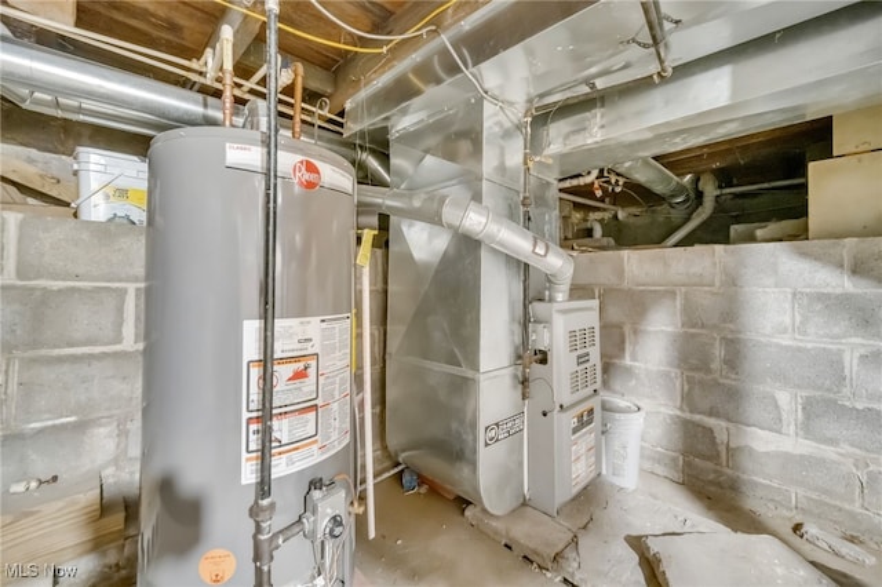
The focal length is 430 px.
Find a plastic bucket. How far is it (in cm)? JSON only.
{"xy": [620, 440], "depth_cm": 171.6}
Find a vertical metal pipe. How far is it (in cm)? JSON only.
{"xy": [527, 268], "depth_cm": 154.3}
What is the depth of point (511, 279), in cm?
151.2
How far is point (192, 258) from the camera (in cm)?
82.3
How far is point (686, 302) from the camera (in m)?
1.78
